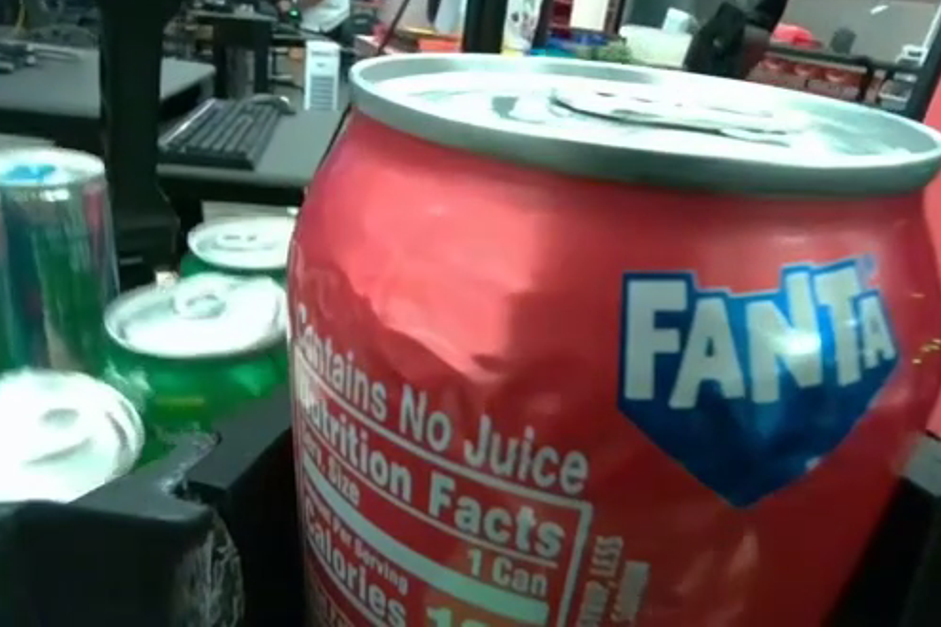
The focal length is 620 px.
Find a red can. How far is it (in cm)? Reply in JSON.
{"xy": [618, 335], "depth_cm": 4.6}
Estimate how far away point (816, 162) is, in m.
0.046
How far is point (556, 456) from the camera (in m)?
0.048
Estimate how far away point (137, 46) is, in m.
0.504
